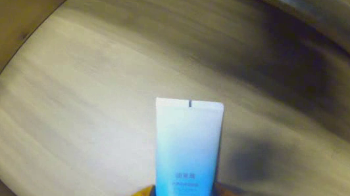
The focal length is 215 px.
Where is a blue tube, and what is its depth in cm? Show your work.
Position in the image: (187, 174)
Edges: (156, 178), (214, 181)
Size in the image = √((214 - 156)² + (181 - 178)²) = 58 px
Actual size ≈ 3.4 cm
Distance = focal length × actual size / size in the image = 215 × 3.4 / 58 = 12.6 cm
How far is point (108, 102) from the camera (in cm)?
15.9
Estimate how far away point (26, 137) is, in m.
0.148
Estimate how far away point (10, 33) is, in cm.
14.2
